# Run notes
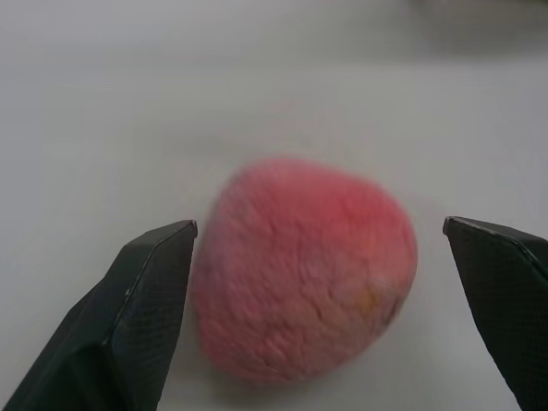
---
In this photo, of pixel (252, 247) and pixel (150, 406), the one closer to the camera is pixel (150, 406).
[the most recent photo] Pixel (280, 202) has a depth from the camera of 92 millimetres.
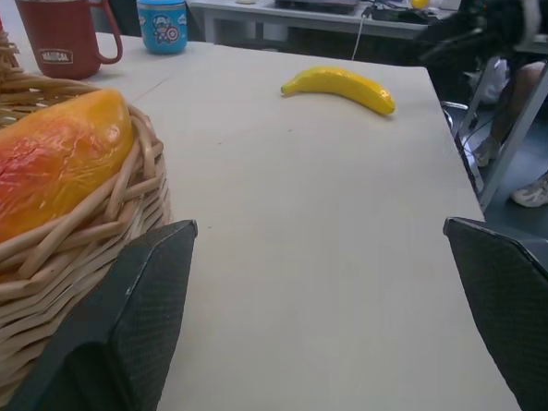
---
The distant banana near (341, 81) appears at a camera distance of 492 millimetres.
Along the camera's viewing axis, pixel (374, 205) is 311 millimetres out.
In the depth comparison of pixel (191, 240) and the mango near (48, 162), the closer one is pixel (191, 240).
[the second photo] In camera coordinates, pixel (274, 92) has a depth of 523 millimetres.
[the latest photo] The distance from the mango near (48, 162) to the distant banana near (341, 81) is 434 millimetres.
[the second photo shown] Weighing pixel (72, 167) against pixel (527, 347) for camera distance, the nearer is pixel (527, 347).
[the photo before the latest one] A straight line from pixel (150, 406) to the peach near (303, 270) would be 41 millimetres long.
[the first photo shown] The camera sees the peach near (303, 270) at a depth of 84 millimetres.
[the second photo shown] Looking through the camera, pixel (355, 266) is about 250 millimetres away.
